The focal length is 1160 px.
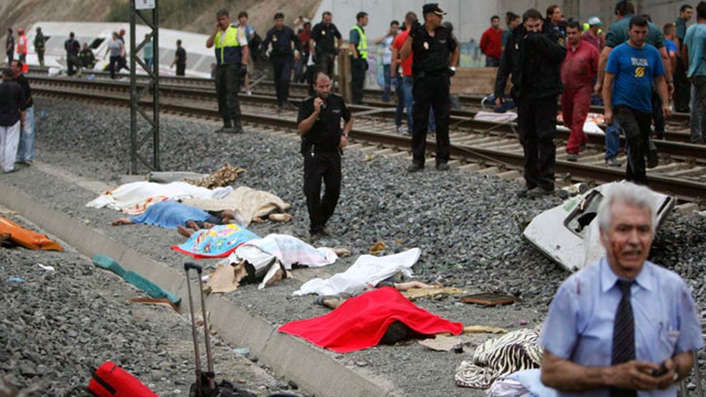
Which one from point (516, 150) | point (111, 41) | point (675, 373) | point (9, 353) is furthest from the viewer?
point (111, 41)

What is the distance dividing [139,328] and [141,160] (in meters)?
9.24

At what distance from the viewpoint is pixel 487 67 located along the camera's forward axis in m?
25.9

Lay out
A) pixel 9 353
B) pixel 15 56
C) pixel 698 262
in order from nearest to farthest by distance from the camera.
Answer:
pixel 9 353
pixel 698 262
pixel 15 56

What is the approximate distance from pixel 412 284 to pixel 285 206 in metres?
4.53

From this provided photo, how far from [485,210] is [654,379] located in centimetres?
867

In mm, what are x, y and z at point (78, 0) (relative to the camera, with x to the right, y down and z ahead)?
(-15549, -11246, 65562)

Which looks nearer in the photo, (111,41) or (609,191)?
(609,191)

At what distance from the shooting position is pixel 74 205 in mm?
15805

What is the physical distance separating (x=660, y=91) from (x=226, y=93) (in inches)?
431

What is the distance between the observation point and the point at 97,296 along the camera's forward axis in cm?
1062

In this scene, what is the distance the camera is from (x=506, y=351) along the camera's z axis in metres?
6.98

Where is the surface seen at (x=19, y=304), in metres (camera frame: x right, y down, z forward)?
(-2.69, 0.85, 9.31)

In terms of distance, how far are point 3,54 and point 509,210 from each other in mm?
51315

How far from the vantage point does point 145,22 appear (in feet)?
60.9

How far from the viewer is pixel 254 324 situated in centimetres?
925

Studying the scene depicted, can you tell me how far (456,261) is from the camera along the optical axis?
10898 millimetres

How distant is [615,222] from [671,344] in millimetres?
449

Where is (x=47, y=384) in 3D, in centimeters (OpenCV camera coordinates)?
(-186, 114, 705)

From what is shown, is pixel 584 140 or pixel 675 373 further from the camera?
pixel 584 140

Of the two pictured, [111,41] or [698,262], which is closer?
[698,262]

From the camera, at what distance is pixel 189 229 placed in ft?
42.7

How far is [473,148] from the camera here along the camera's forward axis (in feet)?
53.7
